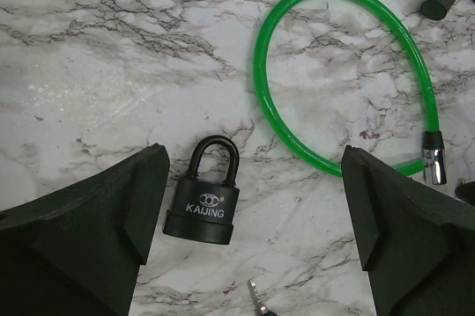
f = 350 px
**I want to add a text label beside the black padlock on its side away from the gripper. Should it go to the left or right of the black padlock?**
Left.

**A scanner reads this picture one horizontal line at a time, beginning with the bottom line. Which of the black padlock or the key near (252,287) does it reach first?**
The key.

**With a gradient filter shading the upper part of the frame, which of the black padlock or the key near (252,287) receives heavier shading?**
The black padlock.

